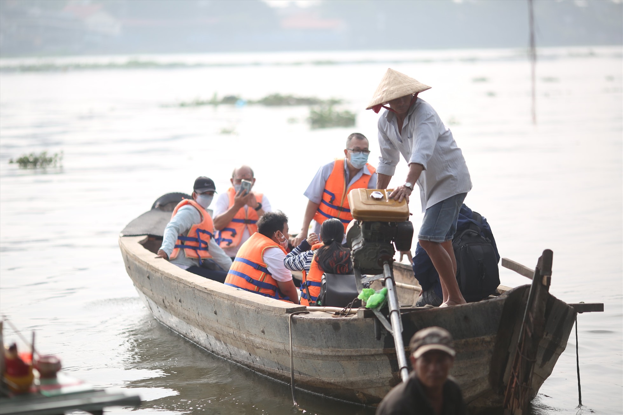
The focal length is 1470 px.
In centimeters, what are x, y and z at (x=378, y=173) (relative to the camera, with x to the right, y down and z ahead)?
(44, -22, 964)

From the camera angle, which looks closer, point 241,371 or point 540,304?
point 540,304

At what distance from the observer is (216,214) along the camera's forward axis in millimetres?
14141

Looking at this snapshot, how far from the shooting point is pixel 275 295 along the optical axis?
1109 centimetres

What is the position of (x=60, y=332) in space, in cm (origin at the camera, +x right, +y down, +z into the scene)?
(-239, 119, 1395)

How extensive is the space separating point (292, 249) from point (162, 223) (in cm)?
493

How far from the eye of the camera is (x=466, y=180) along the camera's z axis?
9094 millimetres

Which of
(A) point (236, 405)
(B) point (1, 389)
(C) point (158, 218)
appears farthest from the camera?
(C) point (158, 218)

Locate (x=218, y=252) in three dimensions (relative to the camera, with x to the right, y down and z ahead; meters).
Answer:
(-0.84, 0.41, 13.23)

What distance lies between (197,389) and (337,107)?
159 feet

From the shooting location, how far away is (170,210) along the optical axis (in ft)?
53.8

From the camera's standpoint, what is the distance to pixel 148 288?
13469 millimetres

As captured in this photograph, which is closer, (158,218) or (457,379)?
(457,379)

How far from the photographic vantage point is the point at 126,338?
1368 cm

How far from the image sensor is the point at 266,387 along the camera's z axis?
10.8 meters

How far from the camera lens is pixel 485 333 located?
8297 mm

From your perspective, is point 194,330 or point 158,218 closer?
point 194,330

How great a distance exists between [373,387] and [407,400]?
12.3 ft

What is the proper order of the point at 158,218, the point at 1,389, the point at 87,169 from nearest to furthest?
the point at 1,389, the point at 158,218, the point at 87,169

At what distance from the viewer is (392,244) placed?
321 inches

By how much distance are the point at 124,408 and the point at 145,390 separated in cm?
57

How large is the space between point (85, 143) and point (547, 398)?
32792mm

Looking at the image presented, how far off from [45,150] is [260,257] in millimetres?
26209
